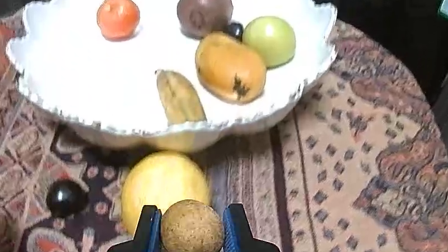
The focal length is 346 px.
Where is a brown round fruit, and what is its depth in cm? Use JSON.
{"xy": [204, 9], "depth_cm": 31.4}
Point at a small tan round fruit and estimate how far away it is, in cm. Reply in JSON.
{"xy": [192, 231], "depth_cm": 10.6}
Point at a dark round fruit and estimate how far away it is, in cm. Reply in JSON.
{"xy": [66, 198], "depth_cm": 22.2}
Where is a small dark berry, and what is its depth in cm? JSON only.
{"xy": [234, 29], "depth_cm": 31.9}
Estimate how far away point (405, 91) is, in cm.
29.8
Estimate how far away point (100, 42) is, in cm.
35.0
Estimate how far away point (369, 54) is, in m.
0.34
